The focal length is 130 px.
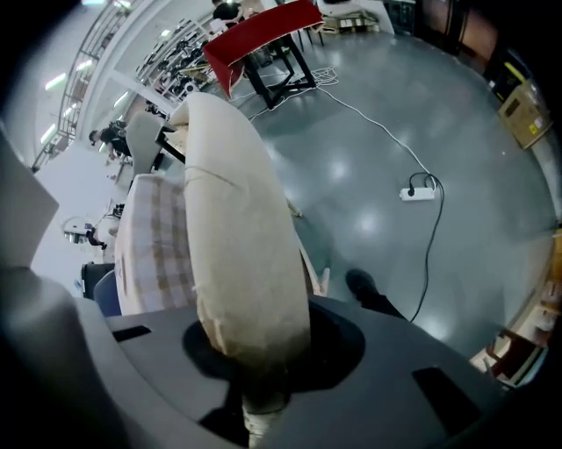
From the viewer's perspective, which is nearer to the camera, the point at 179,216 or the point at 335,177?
the point at 179,216

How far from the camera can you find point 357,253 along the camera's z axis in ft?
1.936

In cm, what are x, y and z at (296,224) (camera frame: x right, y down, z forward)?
(10.7, -2.1, 73.7)

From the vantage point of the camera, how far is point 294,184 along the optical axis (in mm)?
774

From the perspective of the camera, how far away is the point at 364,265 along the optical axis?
569 mm

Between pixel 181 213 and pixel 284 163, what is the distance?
0.694 meters

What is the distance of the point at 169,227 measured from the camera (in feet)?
0.980

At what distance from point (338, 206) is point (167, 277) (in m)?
0.744

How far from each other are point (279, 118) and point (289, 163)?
1.595 feet

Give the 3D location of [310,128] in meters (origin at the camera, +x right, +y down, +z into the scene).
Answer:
(0.231, -0.693, 0.782)

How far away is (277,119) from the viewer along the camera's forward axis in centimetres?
91.0

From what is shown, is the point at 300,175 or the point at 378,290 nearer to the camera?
the point at 378,290

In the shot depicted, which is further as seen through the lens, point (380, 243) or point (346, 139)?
point (346, 139)

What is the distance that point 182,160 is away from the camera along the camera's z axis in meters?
0.490

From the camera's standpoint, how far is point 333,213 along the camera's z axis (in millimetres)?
664

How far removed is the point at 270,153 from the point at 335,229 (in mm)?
687

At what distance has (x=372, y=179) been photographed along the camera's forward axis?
598 mm
